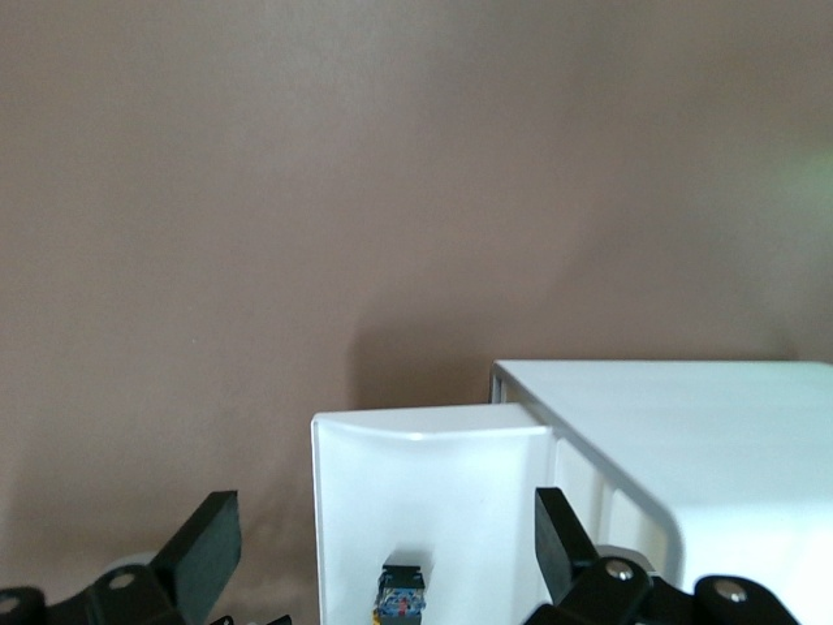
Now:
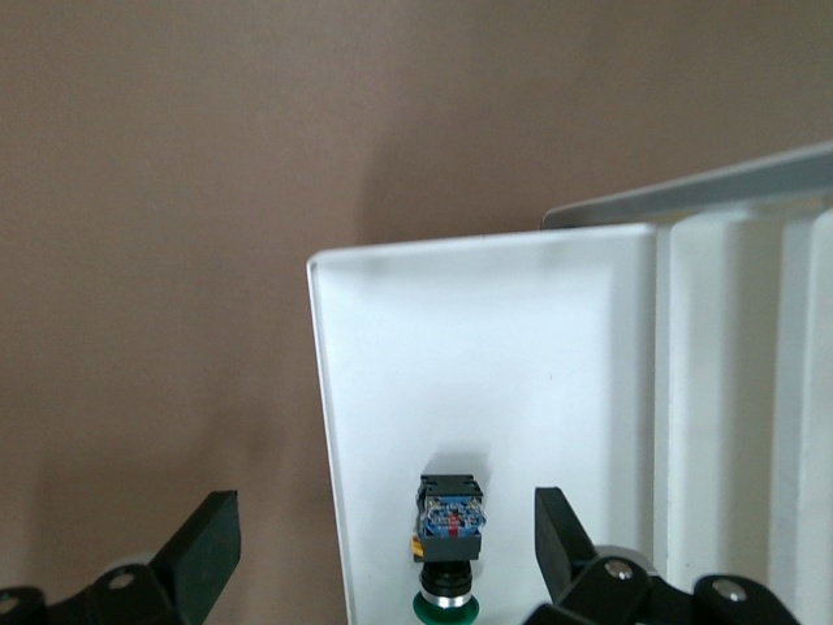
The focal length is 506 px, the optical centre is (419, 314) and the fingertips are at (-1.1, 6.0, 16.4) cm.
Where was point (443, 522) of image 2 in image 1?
[395, 606]
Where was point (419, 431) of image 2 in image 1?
[384, 534]
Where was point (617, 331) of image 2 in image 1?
[531, 478]
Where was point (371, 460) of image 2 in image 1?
[348, 552]
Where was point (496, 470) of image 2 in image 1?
[437, 564]
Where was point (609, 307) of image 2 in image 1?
[525, 466]
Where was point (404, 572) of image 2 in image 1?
out of view
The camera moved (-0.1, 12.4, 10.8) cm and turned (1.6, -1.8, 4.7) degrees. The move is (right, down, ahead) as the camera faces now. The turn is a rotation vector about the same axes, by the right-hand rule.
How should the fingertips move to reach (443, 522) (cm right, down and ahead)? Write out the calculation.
Match in image 1: (395, 606)
Lens distortion: small
Without the rotation = (395, 606) rotated by (-1.6, 1.8, -4.7) degrees = (436, 625)
Parallax in y = 625 - 522 = 103 px
Pixels from centre = 625 - 314 = 311 px
Depth = (focal length * move down - pixels from centre * move ahead) / parallax = (506 * 12.4 - 311 * 10.8) / 103 = (6274.4 - 3358.8) / 103 = 2915.6 / 103 = 28.3 cm
Right of the camera = (x - centre x) * depth / focal length = (443 - 419) * 28.3 / 506 = 1.3 cm
Down from the camera = (y - centre y) * depth / focal length = (522 - 314) * 28.3 / 506 = 11.6 cm
From the fingertips = (right, down, depth) - fingertips = (1.3, 11.6, 28.3) - (-1.1, 6.0, 16.4) = (2.4, 5.6, 11.9) cm
Between the fingers? no
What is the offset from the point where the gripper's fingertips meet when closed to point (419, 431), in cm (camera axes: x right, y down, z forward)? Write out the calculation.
Match in image 1: (384, 534)
Lens distortion: small
Without the rotation = (384, 534) rotated by (-1.6, 1.8, -4.7) degrees = (419, 552)
Parallax in y = 552 - 431 = 121 px
Pixels from centre = 552 - 314 = 238 px
Depth = (focal length * move down - pixels from centre * move ahead) / parallax = (506 * 12.4 - 238 * 10.8) / 121 = (6274.4 - 2570.4) / 121 = 3704 / 121 = 30.6 cm
Right of the camera = (x - centre x) * depth / focal length = (419 - 419) * 30.6 / 506 = 0.0 cm
Down from the camera = (y - centre y) * depth / focal length = (431 - 314) * 30.6 / 506 = 7.1 cm
From the fingertips = (right, down, depth) - fingertips = (0.0, 7.1, 30.6) - (-1.1, 6.0, 16.4) = (1.1, 1.1, 14.2) cm
Between the fingers? no
